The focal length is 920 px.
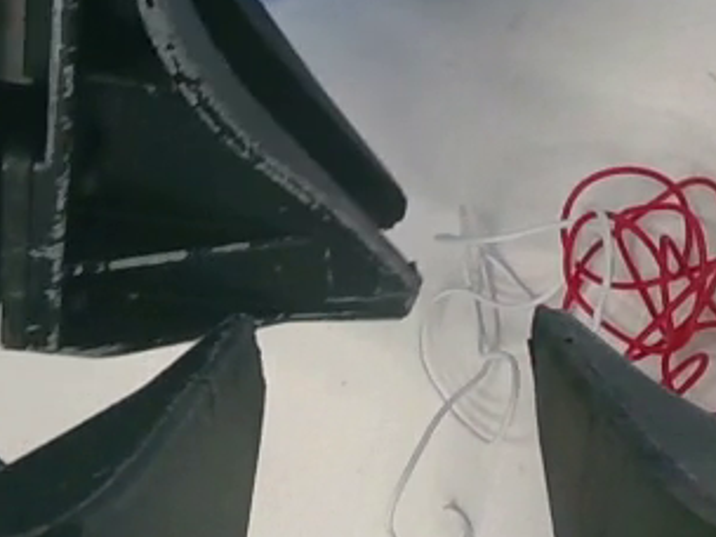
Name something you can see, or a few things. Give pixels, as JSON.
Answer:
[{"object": "thin white wire", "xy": [484, 356]}, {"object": "red curly wire", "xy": [660, 262]}]

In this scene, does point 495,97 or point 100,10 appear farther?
point 495,97

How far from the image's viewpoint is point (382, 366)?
294 mm

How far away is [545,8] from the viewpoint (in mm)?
277

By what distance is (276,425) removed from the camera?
31.6 cm

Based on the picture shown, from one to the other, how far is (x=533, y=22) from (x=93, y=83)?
6.47 inches

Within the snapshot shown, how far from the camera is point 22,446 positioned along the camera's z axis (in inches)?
15.57

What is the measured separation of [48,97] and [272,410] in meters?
0.186

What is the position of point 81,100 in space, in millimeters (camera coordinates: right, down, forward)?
(-46, -28, 154)

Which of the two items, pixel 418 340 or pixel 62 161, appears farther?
pixel 418 340

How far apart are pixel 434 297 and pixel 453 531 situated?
69mm

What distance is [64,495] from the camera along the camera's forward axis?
0.081 m

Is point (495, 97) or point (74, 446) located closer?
point (74, 446)

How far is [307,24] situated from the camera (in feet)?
1.098

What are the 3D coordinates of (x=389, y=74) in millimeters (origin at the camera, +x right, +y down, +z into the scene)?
(11, -66, 309)

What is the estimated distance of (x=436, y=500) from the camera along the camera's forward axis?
276mm

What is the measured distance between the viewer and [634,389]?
106 millimetres
